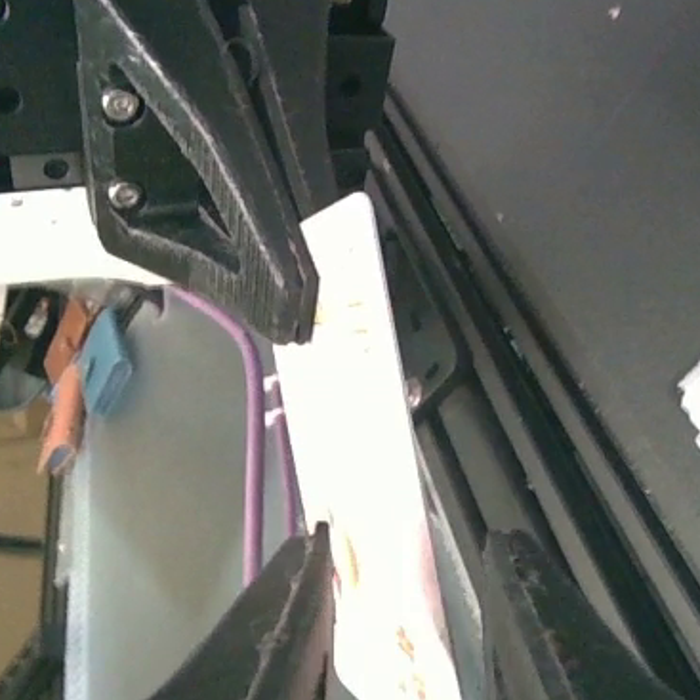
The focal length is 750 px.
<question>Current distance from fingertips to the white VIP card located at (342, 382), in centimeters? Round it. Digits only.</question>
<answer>3</answer>
